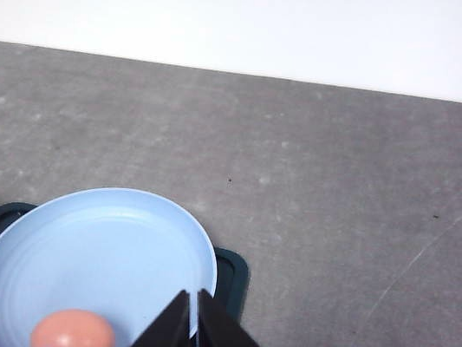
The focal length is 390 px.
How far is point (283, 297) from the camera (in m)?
0.350
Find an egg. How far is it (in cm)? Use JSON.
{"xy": [74, 340], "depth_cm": 27.5}
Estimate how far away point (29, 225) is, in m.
0.369
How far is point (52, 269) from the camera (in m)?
0.358
